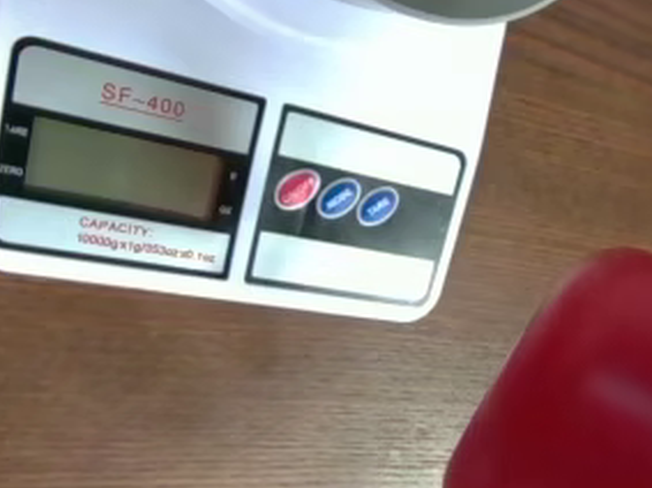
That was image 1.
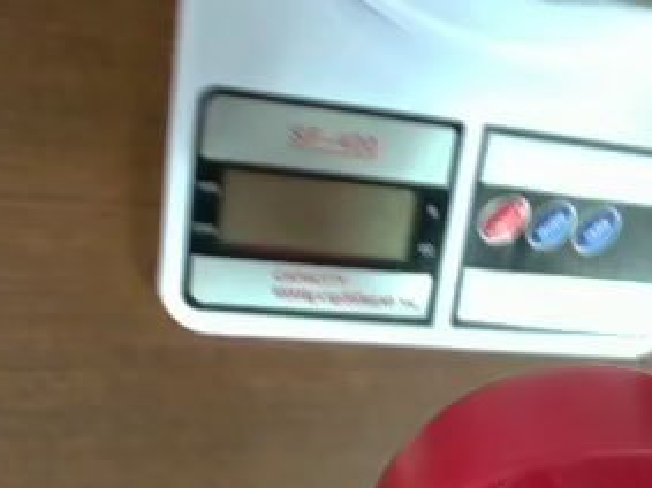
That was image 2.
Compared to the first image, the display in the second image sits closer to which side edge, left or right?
right
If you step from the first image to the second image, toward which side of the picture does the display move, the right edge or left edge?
right edge
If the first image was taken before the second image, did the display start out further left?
yes
